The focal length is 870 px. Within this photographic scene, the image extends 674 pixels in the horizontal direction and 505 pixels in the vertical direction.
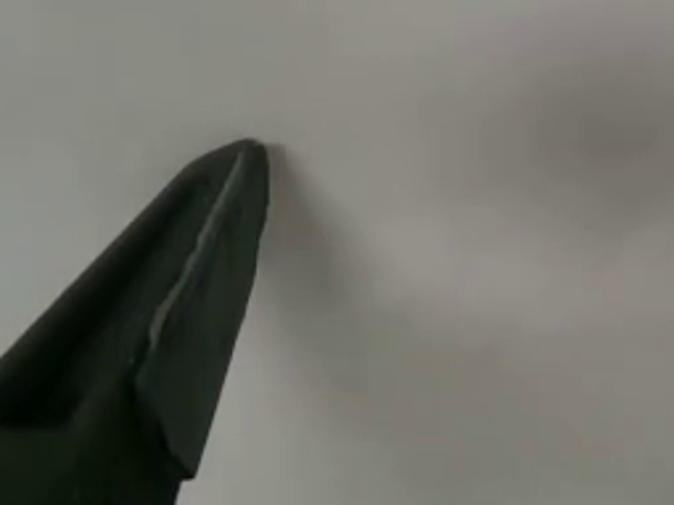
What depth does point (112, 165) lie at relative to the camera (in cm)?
14.7

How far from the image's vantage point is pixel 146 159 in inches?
5.81

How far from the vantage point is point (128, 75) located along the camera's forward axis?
144 mm

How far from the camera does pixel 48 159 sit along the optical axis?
149mm
